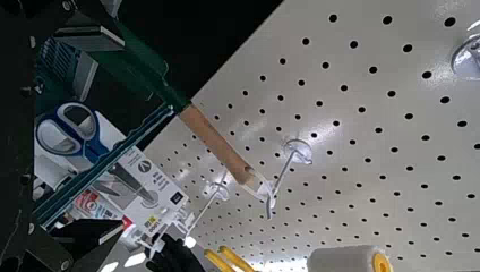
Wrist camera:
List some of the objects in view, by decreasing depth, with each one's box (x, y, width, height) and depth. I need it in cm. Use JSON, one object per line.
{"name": "metal pegboard hook", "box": [185, 170, 45, 68], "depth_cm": 40.7}
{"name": "white paint roller", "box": [34, 155, 36, 35], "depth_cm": 38.9}
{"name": "blue-handled scissors", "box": [35, 102, 120, 101], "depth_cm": 30.2}
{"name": "metal pegboard hook", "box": [266, 139, 46, 81], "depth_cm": 29.6}
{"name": "wooden handle", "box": [180, 104, 75, 81], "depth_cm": 21.3}

